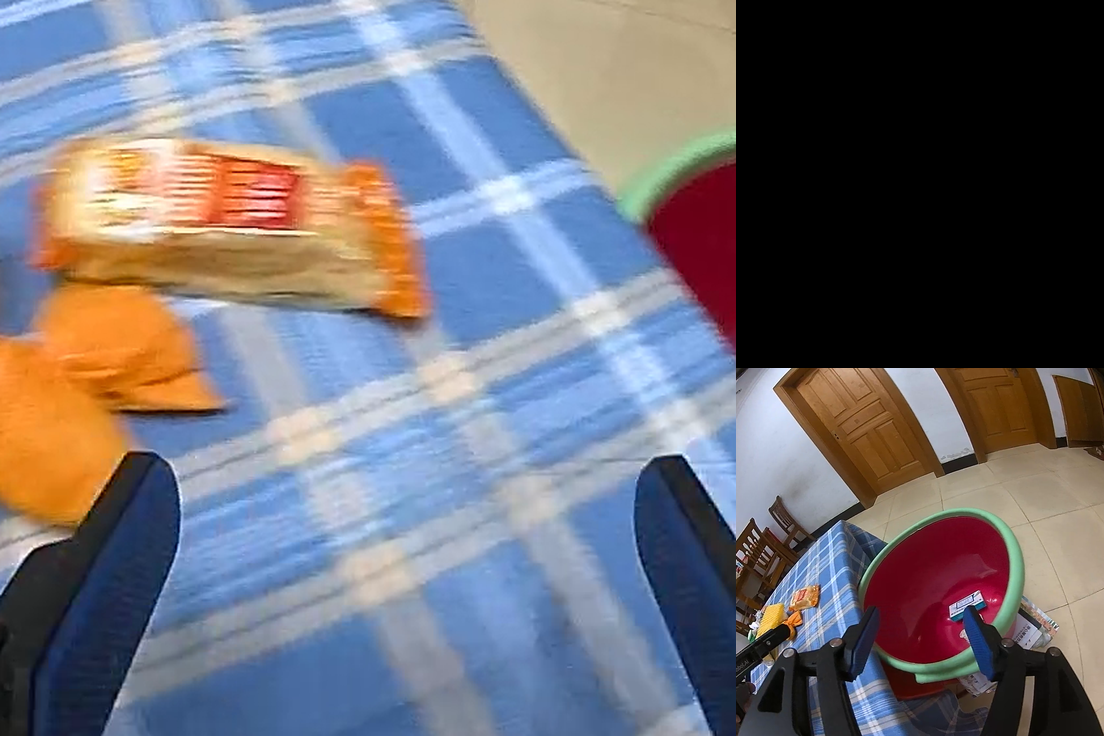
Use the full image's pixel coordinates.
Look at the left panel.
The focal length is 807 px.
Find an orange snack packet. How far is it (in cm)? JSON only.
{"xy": [231, 229], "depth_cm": 19.3}
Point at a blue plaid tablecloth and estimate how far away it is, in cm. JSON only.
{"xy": [296, 20], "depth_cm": 28.1}
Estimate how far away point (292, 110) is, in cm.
25.0
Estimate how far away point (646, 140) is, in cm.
112.8
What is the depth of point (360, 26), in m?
0.28
